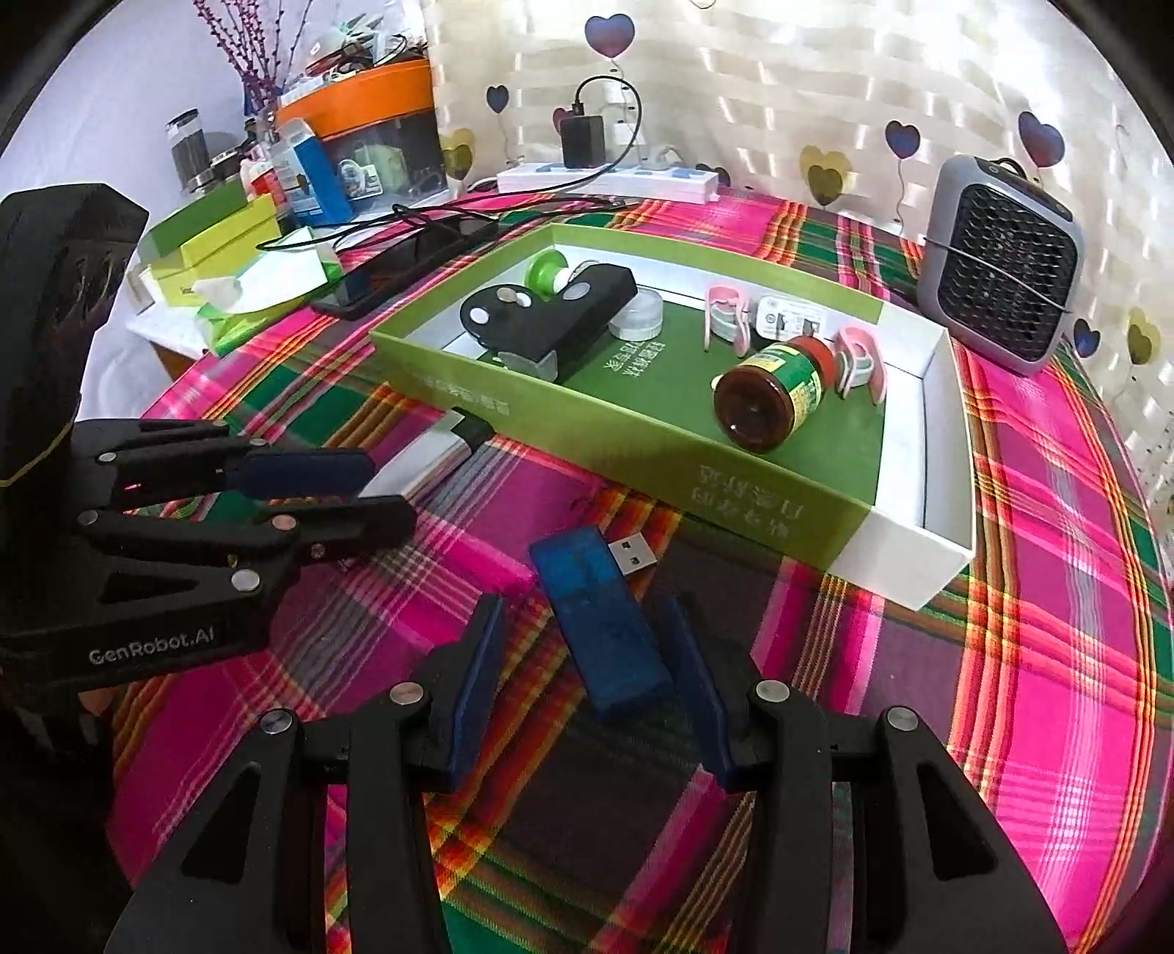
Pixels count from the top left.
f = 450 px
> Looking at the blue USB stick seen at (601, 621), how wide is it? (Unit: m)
My estimate is 0.021 m.
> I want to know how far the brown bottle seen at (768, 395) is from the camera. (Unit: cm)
Approximately 13.8 cm.
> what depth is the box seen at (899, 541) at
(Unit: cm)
Estimated at 10.1 cm.
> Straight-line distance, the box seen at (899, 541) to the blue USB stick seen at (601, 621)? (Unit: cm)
8.4 cm
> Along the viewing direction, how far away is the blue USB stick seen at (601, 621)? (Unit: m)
I'd estimate 0.112 m.
